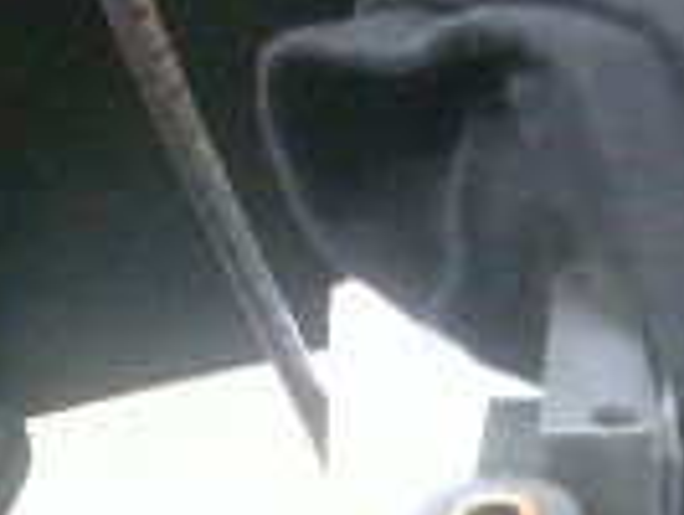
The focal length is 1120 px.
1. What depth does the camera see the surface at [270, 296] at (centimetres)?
It's about 50.5 cm away.
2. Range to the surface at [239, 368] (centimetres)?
The camera is 145.4 cm from the surface at [239, 368].
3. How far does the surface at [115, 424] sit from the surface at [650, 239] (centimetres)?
They're about 149.1 cm apart.
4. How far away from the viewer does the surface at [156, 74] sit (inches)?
Close to 16.3 in.
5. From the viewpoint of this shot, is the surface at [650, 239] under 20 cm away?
Yep
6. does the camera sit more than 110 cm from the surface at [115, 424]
Yep
